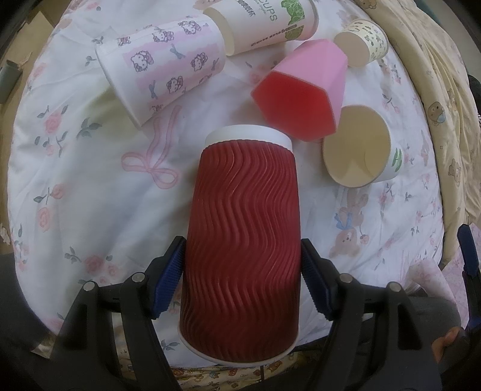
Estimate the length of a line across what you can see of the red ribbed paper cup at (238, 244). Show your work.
Actual span ≈ 6.0 cm
Endpoints: (186, 243), (300, 247)
Span in pixels = sqrt((300 - 186)^2 + (247 - 243)^2) = 114 px
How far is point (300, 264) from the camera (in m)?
0.093
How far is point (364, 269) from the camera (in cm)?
18.4
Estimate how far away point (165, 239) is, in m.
0.127
